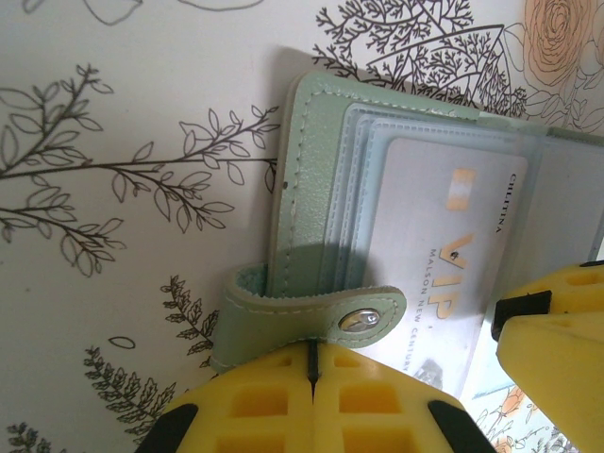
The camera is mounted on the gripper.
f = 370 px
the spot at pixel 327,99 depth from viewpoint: 7.4 cm
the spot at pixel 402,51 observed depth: 8.8 cm
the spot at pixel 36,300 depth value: 6.3 cm
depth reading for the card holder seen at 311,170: 7.8 cm
